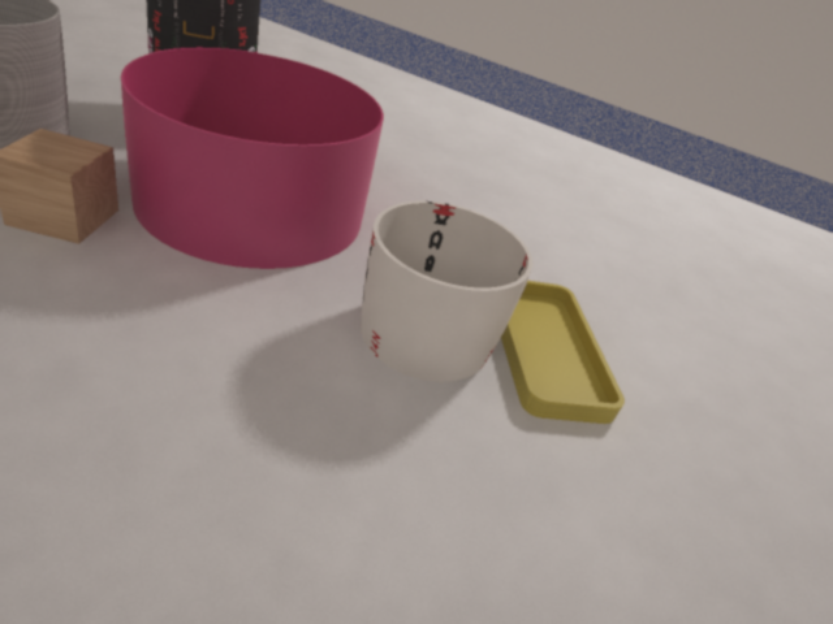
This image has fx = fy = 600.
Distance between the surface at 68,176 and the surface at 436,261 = 7 inches
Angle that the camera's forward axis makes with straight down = 54 degrees
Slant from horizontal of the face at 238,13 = 90 degrees
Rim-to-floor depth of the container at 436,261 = 2 inches
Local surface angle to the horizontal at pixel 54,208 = 90 degrees
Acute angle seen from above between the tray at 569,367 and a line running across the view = 85 degrees
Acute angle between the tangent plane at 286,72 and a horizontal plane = 90 degrees
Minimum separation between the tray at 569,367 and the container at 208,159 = 3 inches
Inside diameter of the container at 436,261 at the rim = 3 inches
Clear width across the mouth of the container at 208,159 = 5 inches
